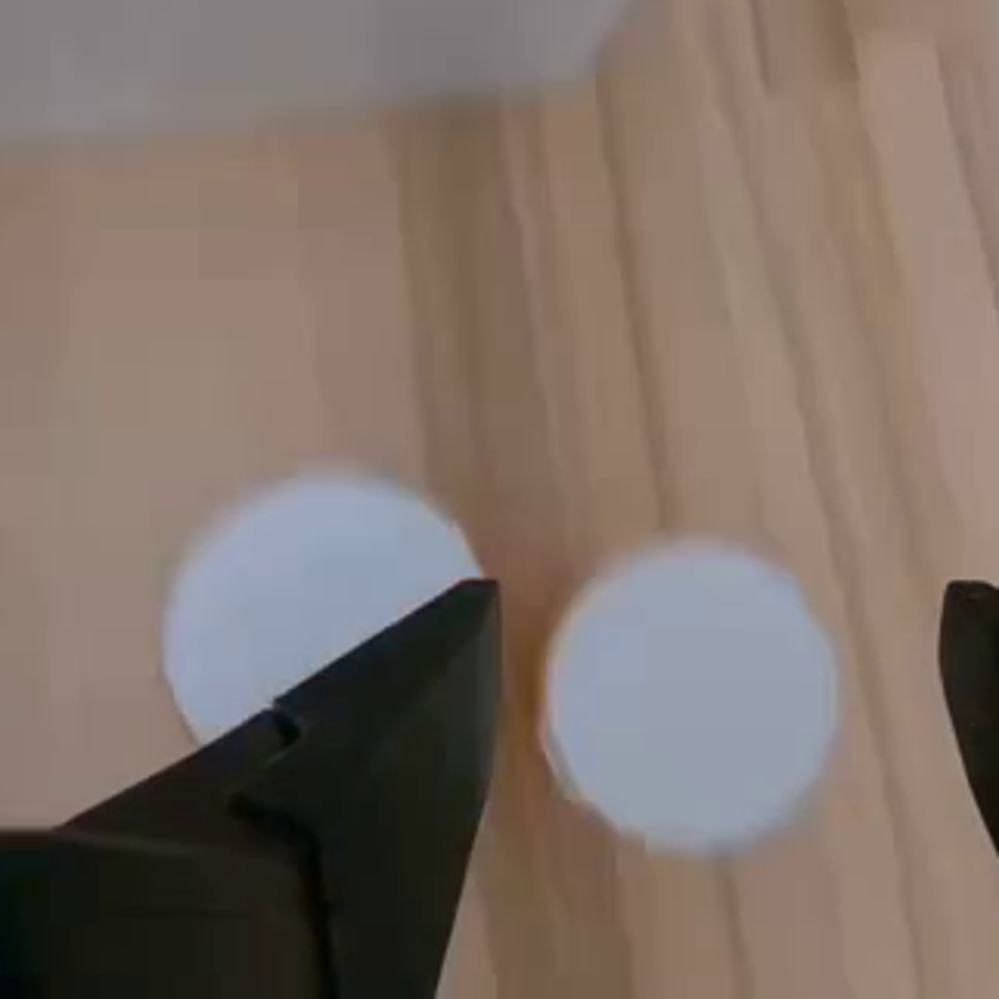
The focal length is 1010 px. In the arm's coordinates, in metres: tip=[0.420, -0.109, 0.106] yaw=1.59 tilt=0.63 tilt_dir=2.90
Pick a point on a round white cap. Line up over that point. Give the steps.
Round white cap: at (690, 708)
Going straight down, the gripper lands at: (657, 637)
Gap right in the image ≈ 0.005 m
Gap up in the image ≈ -0.011 m
Image right, in the arm's axes = (cos(yaw), sin(yaw)) = (cos(1.59), sin(1.59)) = (-0.019, 1.000)
Image up, in the arm's axes = (-sin(yaw), cos(yaw)) = (-1.000, -0.019)
Move = gap right × image right + gap up × image up = 0.005 × (-0.019, 1.000) + (-0.011) × (-1.000, -0.019) = (0.011, 0.005) m
Target = tip + move = (0.420, -0.109) + (0.011, 0.005) = (0.431, -0.104) m
Distance to move = √(0.011² + 0.005²) = 0.012 m
Lined up before the move (within 0.02 m)? 0.012 < 0.02, so yes
